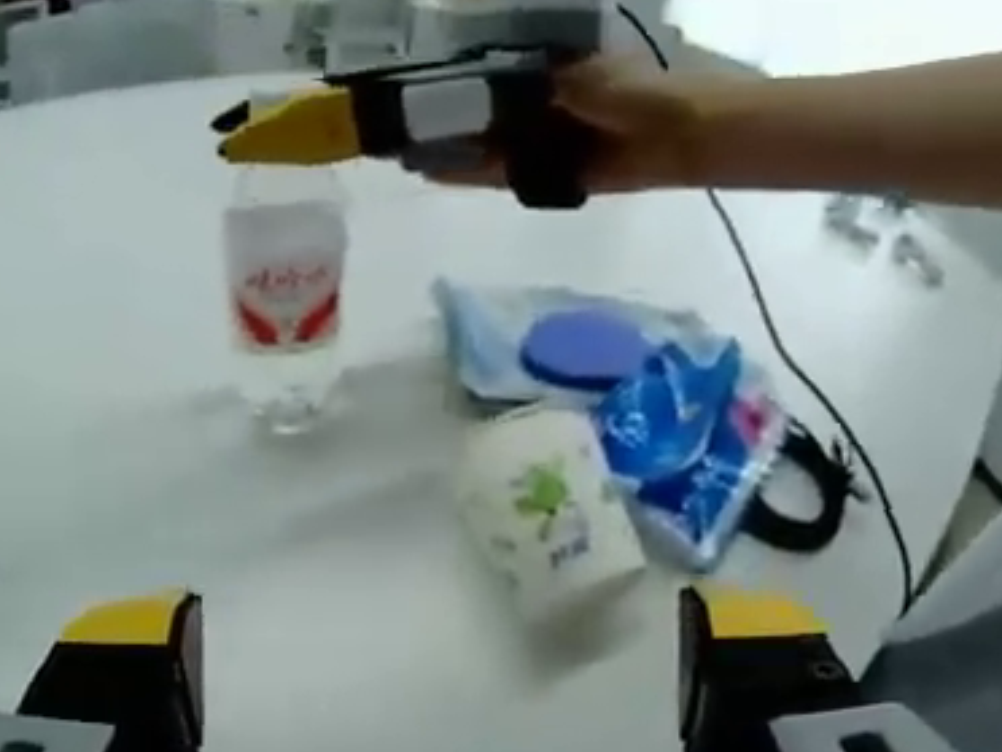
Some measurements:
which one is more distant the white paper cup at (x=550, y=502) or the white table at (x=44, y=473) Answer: the white table
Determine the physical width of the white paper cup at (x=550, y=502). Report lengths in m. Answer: approximately 0.063 m
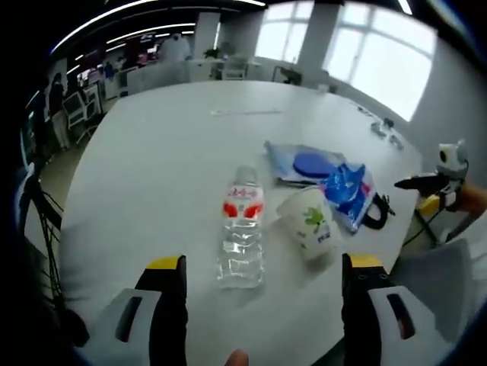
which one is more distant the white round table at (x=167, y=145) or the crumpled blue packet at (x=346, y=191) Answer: the white round table
